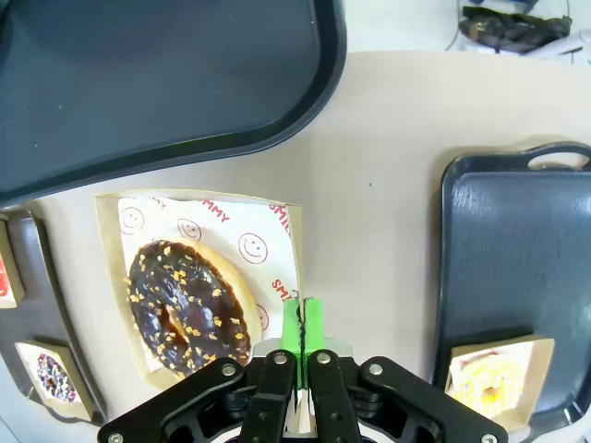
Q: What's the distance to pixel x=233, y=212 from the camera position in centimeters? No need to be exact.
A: 16
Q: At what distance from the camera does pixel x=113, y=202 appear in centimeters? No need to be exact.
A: 18
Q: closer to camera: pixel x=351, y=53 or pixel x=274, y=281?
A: pixel x=274, y=281
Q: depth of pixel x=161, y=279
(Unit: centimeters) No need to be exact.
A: 16
